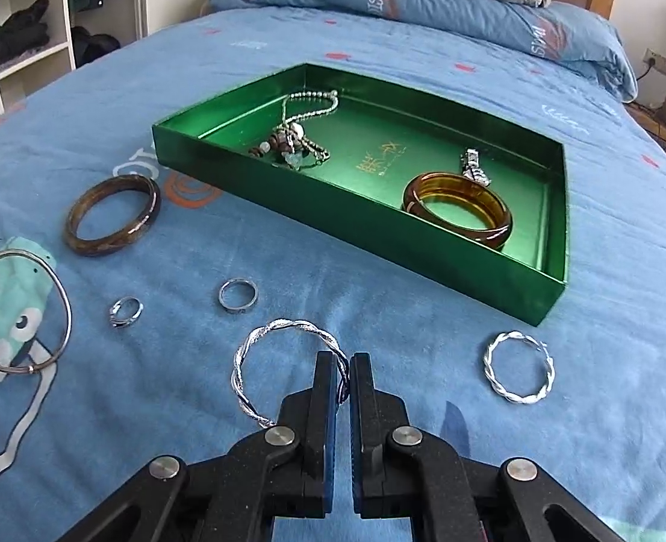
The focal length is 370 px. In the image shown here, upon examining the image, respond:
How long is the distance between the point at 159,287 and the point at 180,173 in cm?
11.2

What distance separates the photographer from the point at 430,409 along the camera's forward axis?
0.493ft

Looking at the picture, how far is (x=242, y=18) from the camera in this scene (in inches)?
34.32

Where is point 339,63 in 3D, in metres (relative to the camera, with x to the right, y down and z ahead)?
(0.009, -0.318, 0.508)

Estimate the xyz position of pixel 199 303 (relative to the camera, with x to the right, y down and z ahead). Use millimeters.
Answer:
(-70, 17, 184)

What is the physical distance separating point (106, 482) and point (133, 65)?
2.160 feet

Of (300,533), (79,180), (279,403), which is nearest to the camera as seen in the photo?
(300,533)

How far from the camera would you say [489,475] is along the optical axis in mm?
68

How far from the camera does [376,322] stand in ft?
0.59

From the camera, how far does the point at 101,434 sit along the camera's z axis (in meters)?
0.13

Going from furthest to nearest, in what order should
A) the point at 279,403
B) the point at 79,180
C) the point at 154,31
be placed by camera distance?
the point at 154,31 > the point at 79,180 > the point at 279,403

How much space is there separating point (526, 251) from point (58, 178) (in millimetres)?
388

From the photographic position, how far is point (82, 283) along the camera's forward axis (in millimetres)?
190

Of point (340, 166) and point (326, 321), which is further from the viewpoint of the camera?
point (340, 166)

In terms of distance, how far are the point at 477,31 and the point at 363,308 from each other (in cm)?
116.4

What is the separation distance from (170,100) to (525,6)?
3.890 ft

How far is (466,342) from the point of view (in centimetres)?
17.4

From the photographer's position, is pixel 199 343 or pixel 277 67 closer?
pixel 199 343

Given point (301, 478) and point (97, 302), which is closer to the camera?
point (301, 478)

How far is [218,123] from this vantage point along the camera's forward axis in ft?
1.02

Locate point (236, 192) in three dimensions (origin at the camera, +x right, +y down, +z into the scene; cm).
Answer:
(-6.5, -5.3, 24.2)

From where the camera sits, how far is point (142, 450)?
0.430 feet

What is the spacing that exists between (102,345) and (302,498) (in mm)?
152
